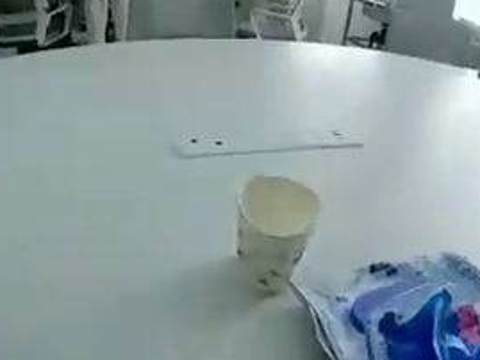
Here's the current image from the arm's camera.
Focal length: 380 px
[request] Tell me if the white paper cup is wider than 0.1 meters. Write 1 for yes and 0 for no.
[reply] 0
[request] How big is the white paper cup along its longest side?
[reply] Around 0.09 meters long.
